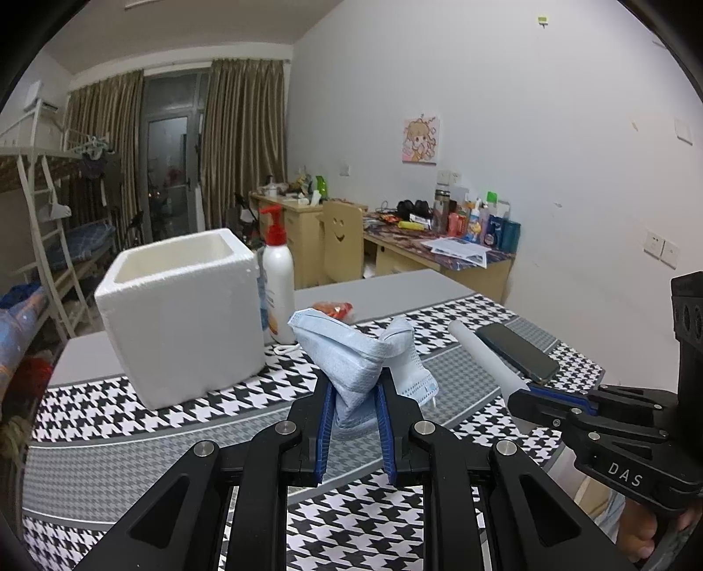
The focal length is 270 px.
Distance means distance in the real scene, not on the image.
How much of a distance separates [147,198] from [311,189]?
91.00 inches

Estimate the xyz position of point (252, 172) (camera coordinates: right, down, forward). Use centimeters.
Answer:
(-136.6, -180.8, 316.8)

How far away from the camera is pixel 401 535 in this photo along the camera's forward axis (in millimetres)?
162

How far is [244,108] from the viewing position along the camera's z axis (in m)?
2.66

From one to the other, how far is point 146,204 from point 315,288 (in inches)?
143.61

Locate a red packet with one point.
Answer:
[335, 310]

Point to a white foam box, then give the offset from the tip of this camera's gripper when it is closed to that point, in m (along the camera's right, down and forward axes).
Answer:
(185, 312), offset (-0.166, -0.028, 0.100)

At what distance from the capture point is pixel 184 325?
23.5 cm

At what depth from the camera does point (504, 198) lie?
1065mm

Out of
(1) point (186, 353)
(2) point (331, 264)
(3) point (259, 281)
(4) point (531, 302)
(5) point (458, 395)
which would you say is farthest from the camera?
(2) point (331, 264)

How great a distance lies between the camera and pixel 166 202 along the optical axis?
9.314ft

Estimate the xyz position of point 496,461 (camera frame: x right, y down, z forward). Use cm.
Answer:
(4.1, 4.5, 6.0)

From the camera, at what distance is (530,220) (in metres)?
0.98

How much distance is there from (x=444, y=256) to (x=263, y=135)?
3386mm

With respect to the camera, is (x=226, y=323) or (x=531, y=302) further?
(x=531, y=302)

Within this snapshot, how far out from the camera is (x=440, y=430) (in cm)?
7.7

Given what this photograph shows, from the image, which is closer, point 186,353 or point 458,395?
point 186,353

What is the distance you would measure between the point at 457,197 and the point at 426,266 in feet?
2.04

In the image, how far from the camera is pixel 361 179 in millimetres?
1992
